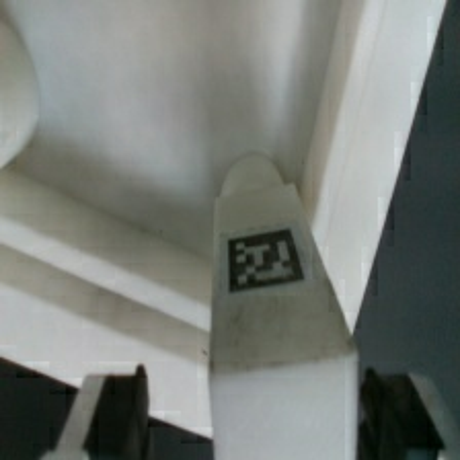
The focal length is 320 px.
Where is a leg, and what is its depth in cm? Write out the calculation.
Position in the image: (274, 309)
Edge pixels: (212, 307), (339, 307)
Apparent size = 339 − 212 = 127 px
Actual size ≈ 2.9 cm
Distance = focal length × actual size ÷ apparent size = 320 × 2.9 ÷ 127 = 7.3 cm
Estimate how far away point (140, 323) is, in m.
0.141
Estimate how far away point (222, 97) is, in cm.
14.1
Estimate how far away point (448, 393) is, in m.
0.180
